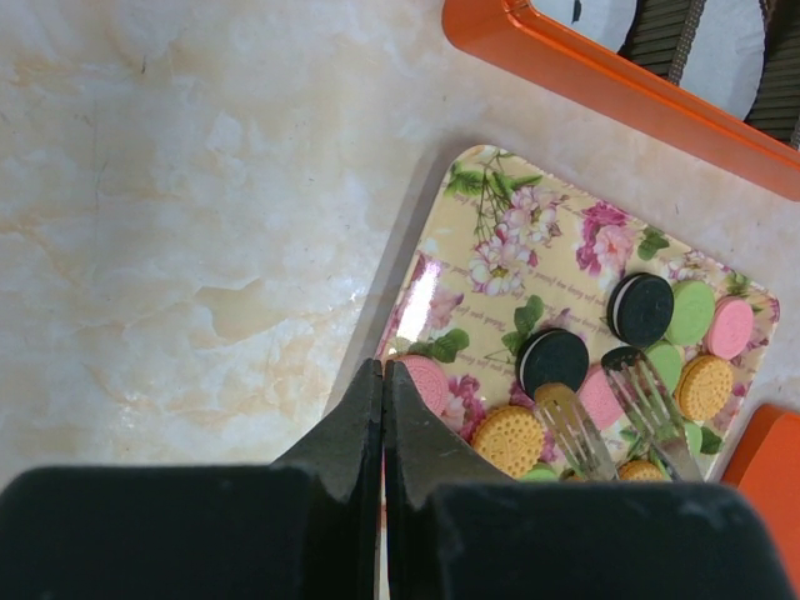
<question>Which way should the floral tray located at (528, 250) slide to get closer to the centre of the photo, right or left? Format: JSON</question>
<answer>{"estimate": "left"}</answer>
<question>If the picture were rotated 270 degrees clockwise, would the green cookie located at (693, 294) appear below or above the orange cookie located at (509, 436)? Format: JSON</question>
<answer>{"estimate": "above"}</answer>
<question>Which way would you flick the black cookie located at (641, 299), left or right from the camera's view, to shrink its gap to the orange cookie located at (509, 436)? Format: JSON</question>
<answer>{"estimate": "left"}</answer>
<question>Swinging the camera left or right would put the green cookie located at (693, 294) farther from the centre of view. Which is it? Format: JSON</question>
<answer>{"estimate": "left"}</answer>
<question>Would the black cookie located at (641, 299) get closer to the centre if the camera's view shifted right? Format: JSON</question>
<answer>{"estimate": "yes"}</answer>
